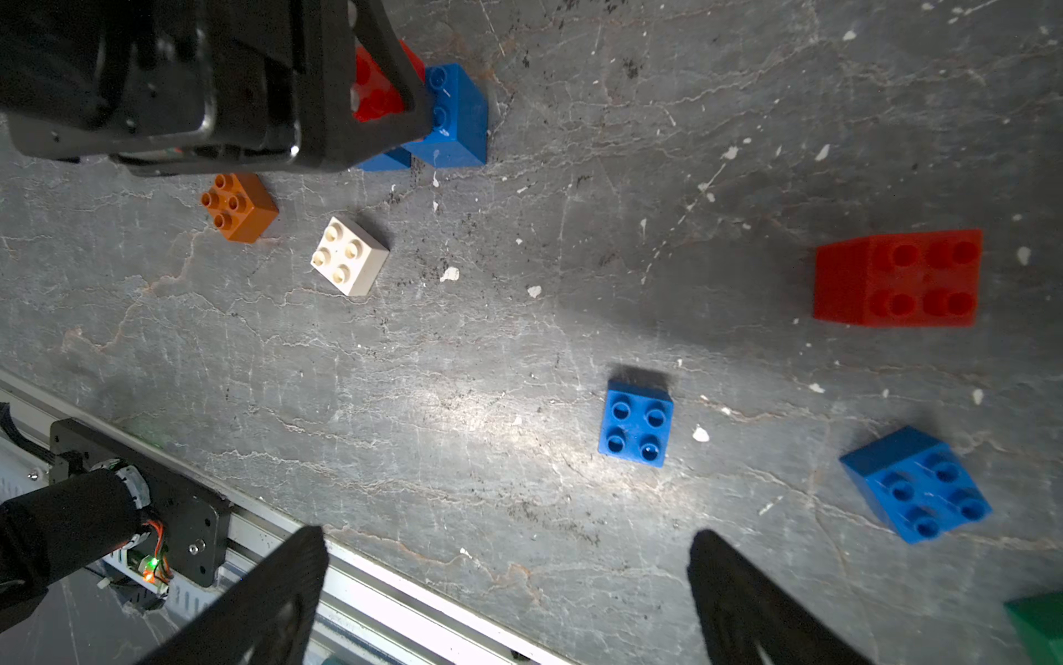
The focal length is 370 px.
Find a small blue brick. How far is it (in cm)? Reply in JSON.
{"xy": [636, 423], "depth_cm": 18.2}
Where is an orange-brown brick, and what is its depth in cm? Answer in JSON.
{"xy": [239, 206], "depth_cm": 23.0}
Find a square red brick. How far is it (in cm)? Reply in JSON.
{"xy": [898, 276], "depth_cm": 13.4}
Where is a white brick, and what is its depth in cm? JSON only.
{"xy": [348, 255], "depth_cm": 21.5}
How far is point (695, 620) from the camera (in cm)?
20.3
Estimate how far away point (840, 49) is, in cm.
16.3
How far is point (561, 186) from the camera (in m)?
0.200
